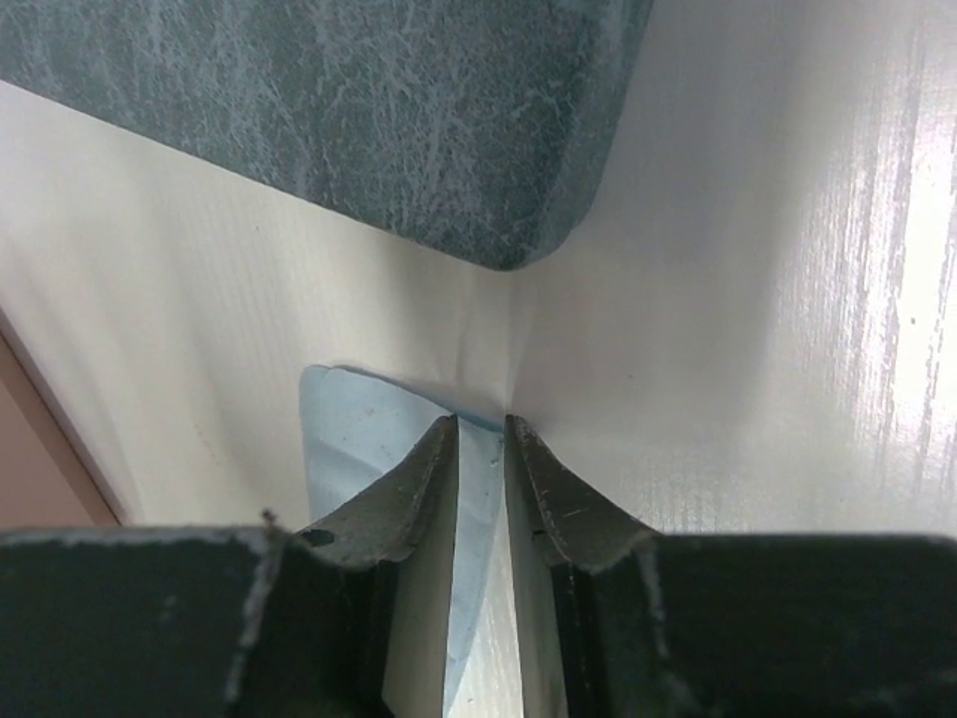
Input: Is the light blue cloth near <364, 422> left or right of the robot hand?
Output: left
